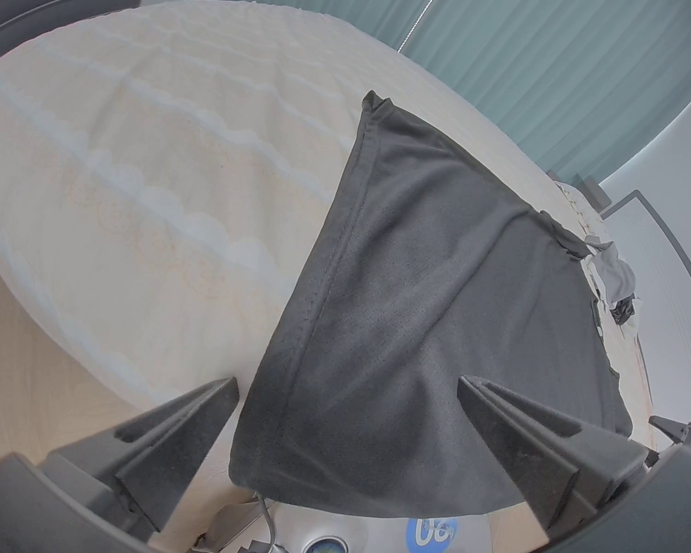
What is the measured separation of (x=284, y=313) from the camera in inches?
4.15

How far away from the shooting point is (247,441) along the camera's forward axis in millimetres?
82

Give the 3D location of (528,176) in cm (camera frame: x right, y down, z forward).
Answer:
(60.5, -32.4, 63.1)

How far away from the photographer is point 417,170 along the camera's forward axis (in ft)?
0.718

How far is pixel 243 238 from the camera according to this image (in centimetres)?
11.3

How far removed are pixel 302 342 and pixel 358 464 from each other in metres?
0.063

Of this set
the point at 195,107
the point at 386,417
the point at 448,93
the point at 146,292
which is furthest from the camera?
the point at 448,93

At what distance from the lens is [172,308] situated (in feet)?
0.286

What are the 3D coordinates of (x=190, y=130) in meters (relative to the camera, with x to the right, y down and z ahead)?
(-0.102, -0.095, 0.125)

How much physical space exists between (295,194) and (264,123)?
76mm

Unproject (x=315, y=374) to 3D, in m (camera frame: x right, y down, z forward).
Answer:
(-0.013, 0.042, 0.099)

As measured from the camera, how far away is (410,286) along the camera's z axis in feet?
0.465

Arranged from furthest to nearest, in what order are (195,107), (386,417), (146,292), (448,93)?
1. (448,93)
2. (195,107)
3. (386,417)
4. (146,292)

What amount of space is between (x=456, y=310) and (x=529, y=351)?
10.2 centimetres

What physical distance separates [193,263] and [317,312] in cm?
6.1

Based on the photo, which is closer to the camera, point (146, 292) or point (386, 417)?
point (146, 292)

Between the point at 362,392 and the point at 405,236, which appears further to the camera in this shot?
the point at 405,236

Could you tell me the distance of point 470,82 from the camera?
1.059 meters

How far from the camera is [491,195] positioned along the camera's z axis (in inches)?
11.79

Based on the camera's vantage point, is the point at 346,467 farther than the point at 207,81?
No

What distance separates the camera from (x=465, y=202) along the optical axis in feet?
0.784

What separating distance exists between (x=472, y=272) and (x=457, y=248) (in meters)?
0.023

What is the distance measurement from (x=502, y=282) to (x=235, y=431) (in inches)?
9.16
